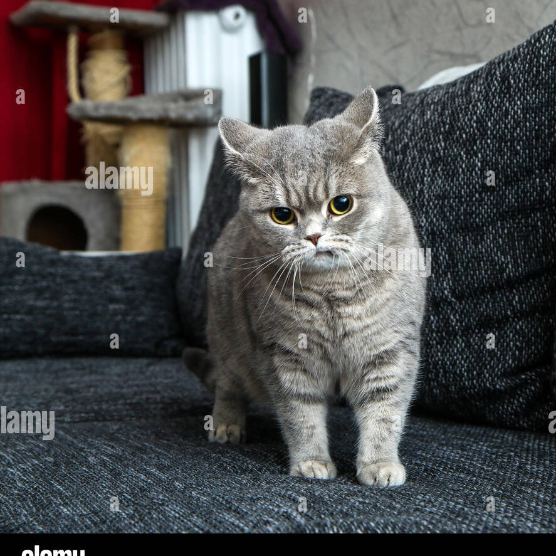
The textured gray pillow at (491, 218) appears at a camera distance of 141 centimetres.
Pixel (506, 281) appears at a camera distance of 140 centimetres.
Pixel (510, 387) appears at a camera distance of 139 centimetres.
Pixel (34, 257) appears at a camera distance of 186 centimetres.
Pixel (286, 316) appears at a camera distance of 131 centimetres.
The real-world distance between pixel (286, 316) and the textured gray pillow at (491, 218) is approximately 28 centimetres.
